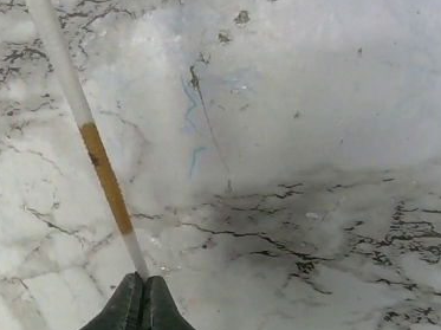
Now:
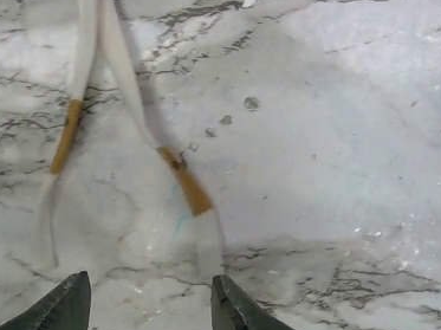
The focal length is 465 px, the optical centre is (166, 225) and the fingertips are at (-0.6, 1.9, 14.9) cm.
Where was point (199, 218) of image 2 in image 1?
[217, 149]
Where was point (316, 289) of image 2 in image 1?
[370, 236]
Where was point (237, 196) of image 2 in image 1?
[261, 117]
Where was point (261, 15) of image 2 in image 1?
out of view
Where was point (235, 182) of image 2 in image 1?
[258, 99]
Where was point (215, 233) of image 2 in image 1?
[238, 167]
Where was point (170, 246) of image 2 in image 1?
[187, 186]
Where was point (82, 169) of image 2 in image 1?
[86, 100]
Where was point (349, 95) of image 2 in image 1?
out of view
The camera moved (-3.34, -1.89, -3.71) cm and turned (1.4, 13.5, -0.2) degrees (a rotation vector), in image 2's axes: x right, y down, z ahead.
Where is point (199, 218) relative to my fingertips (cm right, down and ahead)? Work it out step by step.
Same point in image 1: (217, 149)
Lens distortion: small
Corrected for the turn = (217, 149) rotated by (-1.4, -13.5, 0.2) degrees = (107, 161)
Parallax in x = 107 − 199 = -92 px
Pixels from centre = 107 − 166 = -59 px
Depth = (focal length × move right − pixels from centre × move ahead) ÷ parallax = (465 × (-3.34) − (-59) × (-3.71)) ÷ (-92) = (-1553.1 − 218.89) ÷ (-92) = -1771.99 ÷ (-92) = 19.3 cm
Right of the camera = (x − centre x) × depth ÷ focal length = (199 − 166) × 19.3 ÷ 465 = 1.4 cm
Down from the camera = (y − centre y) × depth ÷ focal length = (218 − 225) × 19.3 ÷ 465 = -0.3 cm
Offset = (right, down, depth) − fingertips = (1.4, -0.3, 19.3) − (-0.6, 1.9, 14.9) = (2.0, -2.2, 4.4) cm
Would the fingertips close on that exact spot? no
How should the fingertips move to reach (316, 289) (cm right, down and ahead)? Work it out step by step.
Same point in image 1: (370, 236)
Lens distortion: small
Corrected for the turn = (370, 236) rotated by (-1.4, -13.5, 0.2) degrees = (250, 247)
Parallax in x = 250 − 316 = -66 px
Pixels from centre = 250 − 166 = 84 px
Depth = (focal length × move right − pixels from centre × move ahead) ÷ parallax = (465 × (-3.34) − 84 × (-3.71)) ÷ (-66) = (-1553.1 − (-311.64)) ÷ (-66) = -1241.46 ÷ (-66) = 18.8 cm
Right of the camera = (x − centre x) × depth ÷ focal length = (316 − 166) × 18.8 ÷ 465 = 6.1 cm
Down from the camera = (y − centre y) × depth ÷ focal length = (289 − 225) × 18.8 ÷ 465 = 2.6 cm
Offset = (right, down, depth) − fingertips = (6.1, 2.6, 18.8) − (-0.6, 1.9, 14.9) = (6.7, 0.7, 3.9) cm
Would the fingertips close on that exact spot? no
